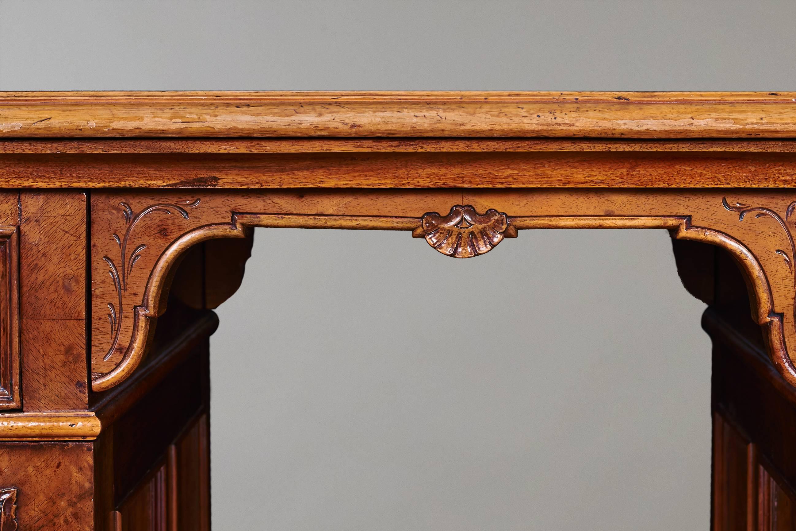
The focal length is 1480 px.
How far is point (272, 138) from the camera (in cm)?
121.2
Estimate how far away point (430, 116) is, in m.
1.204
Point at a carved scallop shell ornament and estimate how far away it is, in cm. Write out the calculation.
Pixel: (464, 231)
Edges: (423, 232), (506, 229)
Apparent size = √((506 − 423)² + (232 − 229)²) = 83 px
Physical size ≈ 7.0 cm
Depth = focal length × physical size ÷ apparent size = 1480 × 7.0 ÷ 83 = 124.8 cm
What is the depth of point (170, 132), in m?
1.204
